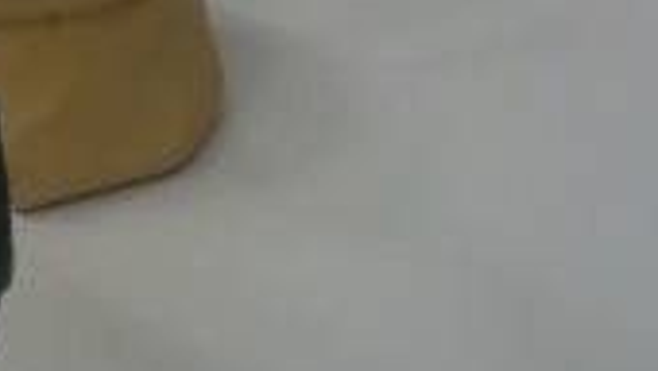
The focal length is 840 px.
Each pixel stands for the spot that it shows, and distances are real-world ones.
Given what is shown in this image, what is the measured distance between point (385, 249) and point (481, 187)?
1.28 inches

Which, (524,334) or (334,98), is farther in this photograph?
(334,98)

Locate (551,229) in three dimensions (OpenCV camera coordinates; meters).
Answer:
(0.054, 0.010, 0.206)

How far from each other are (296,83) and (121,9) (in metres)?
0.08

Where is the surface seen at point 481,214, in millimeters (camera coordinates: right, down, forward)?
(38, 7, 210)

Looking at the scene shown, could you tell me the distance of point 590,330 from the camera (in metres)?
0.19

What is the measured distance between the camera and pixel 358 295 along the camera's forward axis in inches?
7.63

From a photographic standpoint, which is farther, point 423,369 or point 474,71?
point 474,71

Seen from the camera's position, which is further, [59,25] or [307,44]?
[307,44]

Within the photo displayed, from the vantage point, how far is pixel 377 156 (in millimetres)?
226

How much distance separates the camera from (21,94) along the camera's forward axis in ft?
0.61

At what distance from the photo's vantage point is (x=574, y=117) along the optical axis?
235mm

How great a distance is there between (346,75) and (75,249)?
9.3cm

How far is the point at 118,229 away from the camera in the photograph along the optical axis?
8.24 inches

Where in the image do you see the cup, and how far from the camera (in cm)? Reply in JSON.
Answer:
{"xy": [63, 13], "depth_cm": 17.3}

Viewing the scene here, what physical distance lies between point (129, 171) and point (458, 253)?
8.3 centimetres

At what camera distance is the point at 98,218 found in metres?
0.21

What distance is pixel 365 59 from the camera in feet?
0.84
